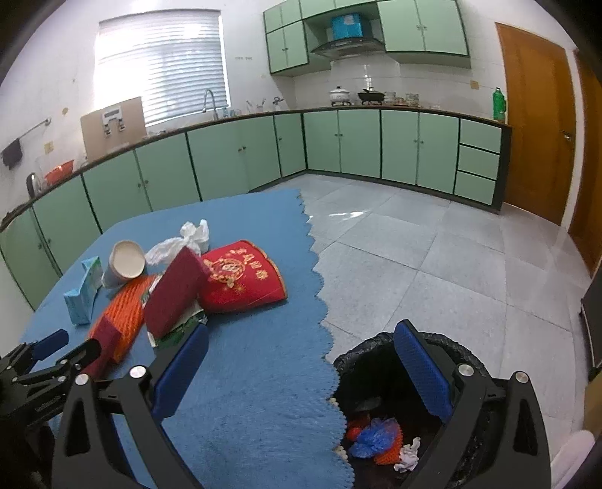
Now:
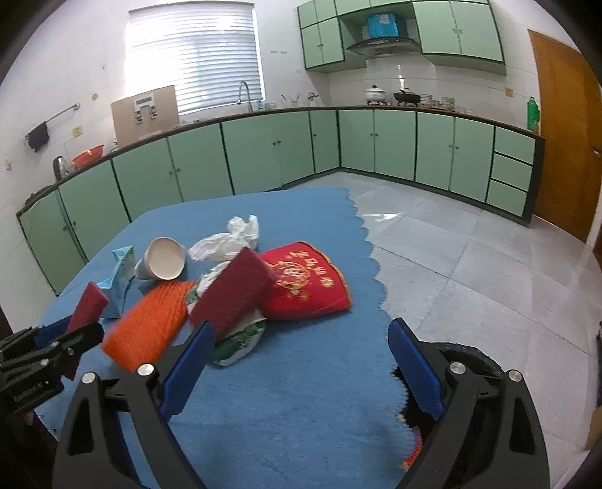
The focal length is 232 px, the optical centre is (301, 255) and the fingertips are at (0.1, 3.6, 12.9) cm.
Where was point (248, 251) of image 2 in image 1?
[187, 250]
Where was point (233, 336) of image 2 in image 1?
[178, 328]
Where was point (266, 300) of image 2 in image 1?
[205, 294]
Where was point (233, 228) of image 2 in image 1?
[185, 233]
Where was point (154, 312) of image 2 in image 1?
[118, 315]
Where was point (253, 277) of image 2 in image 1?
[190, 273]
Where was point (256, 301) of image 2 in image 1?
[195, 295]
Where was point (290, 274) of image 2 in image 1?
[227, 269]
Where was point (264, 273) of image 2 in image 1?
[199, 269]
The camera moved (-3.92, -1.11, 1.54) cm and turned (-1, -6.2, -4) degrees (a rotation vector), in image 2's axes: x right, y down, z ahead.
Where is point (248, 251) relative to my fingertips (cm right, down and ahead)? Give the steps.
Same point in image 1: (187, 250)
Lens distortion: too large to triangulate
Depth by eye ≈ 18.6 cm
Right of the camera = (x − centre x) × depth / focal length = (248 − 301) × 18.6 / 232 = -4.2 cm
Down from the camera = (y − centre y) × depth / focal length = (251 − 255) × 18.6 / 232 = -0.3 cm
From the fingertips = (right, down, depth) − fingertips = (-4.2, -0.3, 18.6) − (0.1, 3.6, 12.9) = (-4.3, -3.9, 5.7) cm
If I closed now, would that point be between the fingertips? no
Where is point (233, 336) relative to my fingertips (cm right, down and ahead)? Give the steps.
Same point in image 1: (178, 328)
Lens distortion: too large to triangulate
Depth by eye ≈ 17.5 cm
Right of the camera ≈ -5.6 cm
Down from the camera ≈ 6.6 cm
From the fingertips = (right, down, depth) − fingertips = (-5.6, 6.6, 17.5) − (0.1, 3.6, 12.9) = (-5.7, 3.0, 4.6) cm
If I closed now, would that point be between the fingertips? no
